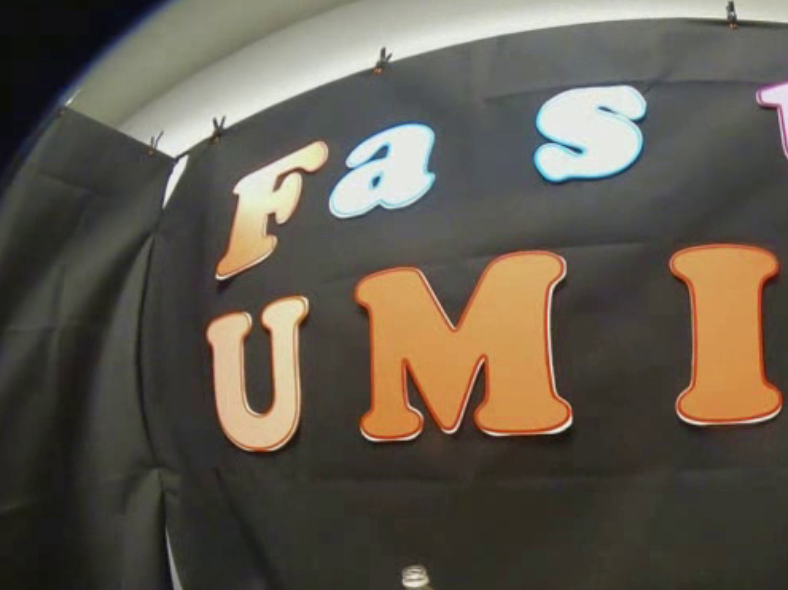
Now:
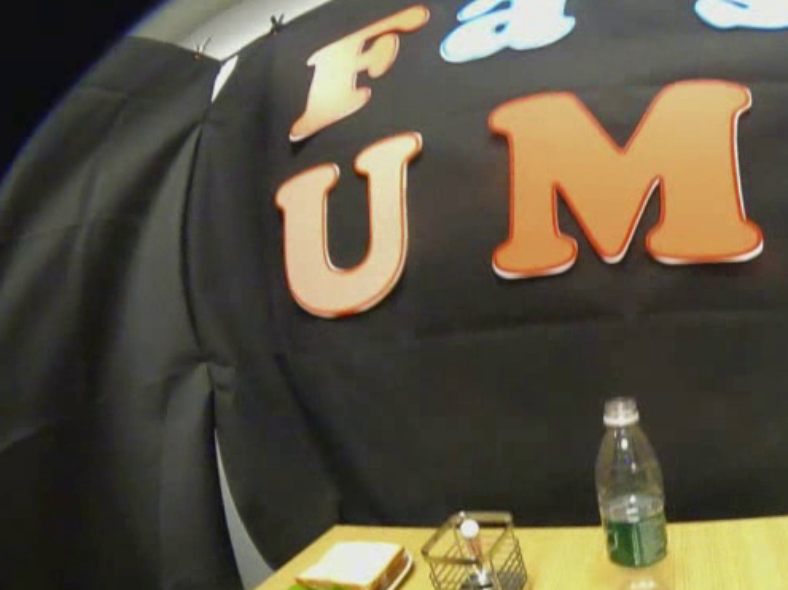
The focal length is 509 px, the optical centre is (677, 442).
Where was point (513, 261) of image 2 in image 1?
[375, 428]
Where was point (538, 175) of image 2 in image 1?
[391, 350]
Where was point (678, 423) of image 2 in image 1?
[510, 567]
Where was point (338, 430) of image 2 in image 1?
[259, 542]
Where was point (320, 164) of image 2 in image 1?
[238, 310]
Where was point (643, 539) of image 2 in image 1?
out of view
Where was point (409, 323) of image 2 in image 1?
[306, 466]
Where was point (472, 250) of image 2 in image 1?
[347, 410]
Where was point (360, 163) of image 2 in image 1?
[265, 317]
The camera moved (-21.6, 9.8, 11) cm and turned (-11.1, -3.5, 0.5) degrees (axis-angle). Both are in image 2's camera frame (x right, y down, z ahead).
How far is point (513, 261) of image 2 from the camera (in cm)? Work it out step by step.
Same point in image 1: (375, 428)
Lens distortion: too large to triangulate
Estimated depth: about 59.4 cm
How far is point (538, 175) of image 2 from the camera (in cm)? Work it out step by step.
Same point in image 1: (391, 350)
Lens distortion: too large to triangulate
Estimated depth: about 55.7 cm
